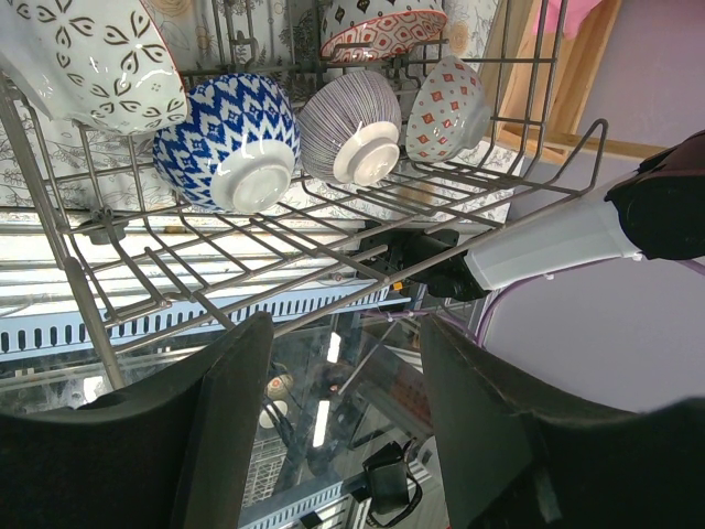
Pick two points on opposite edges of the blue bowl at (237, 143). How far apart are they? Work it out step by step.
Real size ≈ 10.7 cm
Edge pixels: (188, 202), (281, 88)
Apparent size = √((281 − 188)² + (202 − 88)²) = 147 px
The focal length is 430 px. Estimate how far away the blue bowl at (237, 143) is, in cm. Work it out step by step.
Depth = focal length × real size / apparent size = 430 × 10.7 / 147 = 31.3 cm
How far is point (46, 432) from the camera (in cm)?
4.5
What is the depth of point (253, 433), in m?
0.131
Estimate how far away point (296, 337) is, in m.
0.555
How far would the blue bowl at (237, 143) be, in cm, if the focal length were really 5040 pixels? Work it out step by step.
Depth = focal length × real size / apparent size = 5040 × 10.7 / 147 = 366.9 cm
